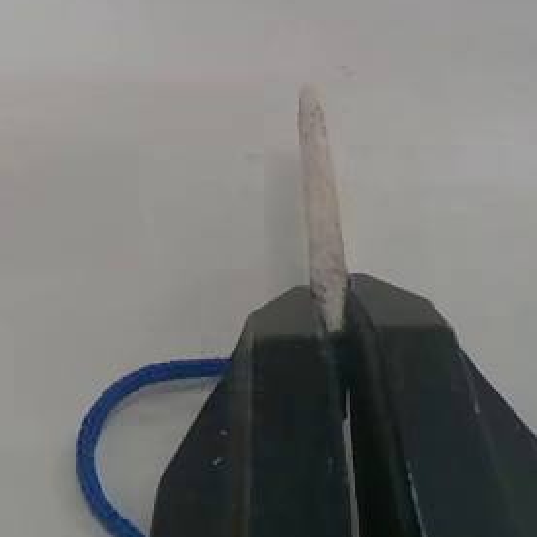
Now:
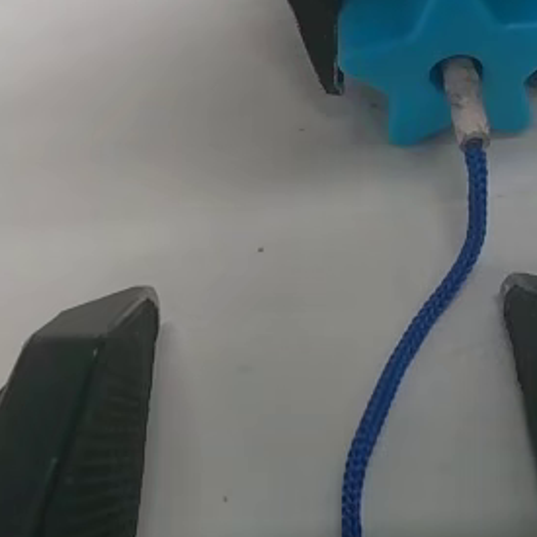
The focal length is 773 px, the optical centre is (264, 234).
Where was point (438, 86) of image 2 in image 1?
moved
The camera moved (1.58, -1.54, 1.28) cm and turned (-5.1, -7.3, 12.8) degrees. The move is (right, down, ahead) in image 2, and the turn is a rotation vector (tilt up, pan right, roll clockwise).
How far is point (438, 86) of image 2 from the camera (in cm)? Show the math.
In image 1: it moved, so can't triangulate
Depth ≈ 10.6 cm
